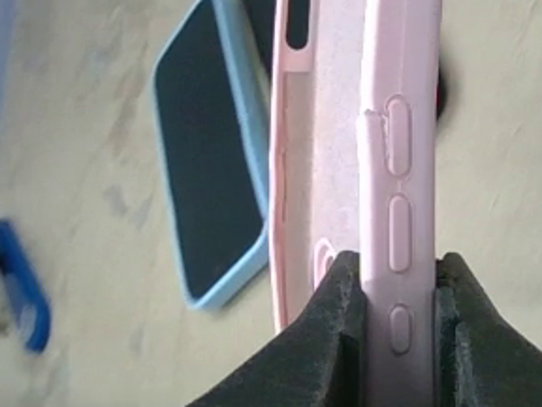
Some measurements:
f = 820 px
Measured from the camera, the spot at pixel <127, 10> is 53.9 cm away.
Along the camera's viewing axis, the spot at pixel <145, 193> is 47.7 cm out.
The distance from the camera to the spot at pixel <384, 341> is 11.5 cm.
